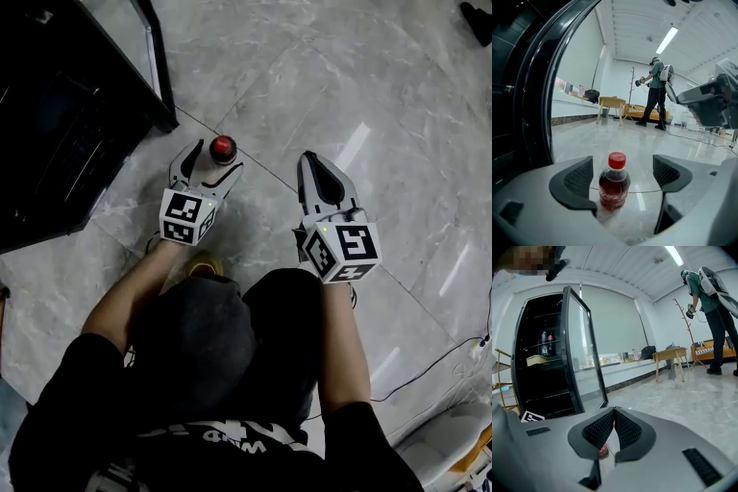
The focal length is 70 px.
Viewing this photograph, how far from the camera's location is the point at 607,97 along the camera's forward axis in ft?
3.701

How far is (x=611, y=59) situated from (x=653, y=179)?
11.394ft

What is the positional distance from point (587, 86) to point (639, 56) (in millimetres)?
2708

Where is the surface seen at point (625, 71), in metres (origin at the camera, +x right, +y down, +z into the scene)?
(0.399, -2.256, 2.734)

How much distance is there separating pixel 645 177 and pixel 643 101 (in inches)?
121.88

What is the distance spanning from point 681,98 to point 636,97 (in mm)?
3048

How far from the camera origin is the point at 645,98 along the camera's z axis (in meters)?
2.853

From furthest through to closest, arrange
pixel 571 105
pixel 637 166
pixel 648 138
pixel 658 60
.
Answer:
pixel 658 60 → pixel 571 105 → pixel 648 138 → pixel 637 166

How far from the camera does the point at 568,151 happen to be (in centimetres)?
35.2

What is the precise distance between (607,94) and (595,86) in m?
0.978

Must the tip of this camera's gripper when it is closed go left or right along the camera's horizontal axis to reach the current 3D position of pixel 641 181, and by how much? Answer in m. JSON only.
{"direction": "right", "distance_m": 0.067}

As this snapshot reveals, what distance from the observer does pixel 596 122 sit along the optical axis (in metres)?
1.332

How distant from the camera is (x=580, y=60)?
111.6 centimetres

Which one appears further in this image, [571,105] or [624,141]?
[571,105]

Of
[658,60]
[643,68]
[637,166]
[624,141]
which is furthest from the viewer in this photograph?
[643,68]

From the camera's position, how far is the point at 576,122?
112.2 cm

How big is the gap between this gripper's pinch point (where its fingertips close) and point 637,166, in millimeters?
247

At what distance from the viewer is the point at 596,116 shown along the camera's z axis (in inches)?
84.04

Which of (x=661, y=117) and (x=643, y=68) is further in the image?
(x=643, y=68)

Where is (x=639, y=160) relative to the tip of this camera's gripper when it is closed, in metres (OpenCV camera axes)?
(0.099, 0.144, 0.226)

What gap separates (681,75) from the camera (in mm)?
2386

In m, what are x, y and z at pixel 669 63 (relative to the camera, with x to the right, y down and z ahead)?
(2.431, -2.764, 2.175)

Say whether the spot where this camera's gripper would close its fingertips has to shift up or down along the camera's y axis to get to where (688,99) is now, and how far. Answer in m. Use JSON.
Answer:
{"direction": "up", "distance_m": 0.104}

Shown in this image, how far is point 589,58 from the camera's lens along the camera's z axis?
4.422 ft

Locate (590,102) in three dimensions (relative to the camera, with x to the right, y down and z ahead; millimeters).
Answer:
(-549, -465, 1577)

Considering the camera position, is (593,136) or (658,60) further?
(658,60)

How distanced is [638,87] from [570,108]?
2788 millimetres
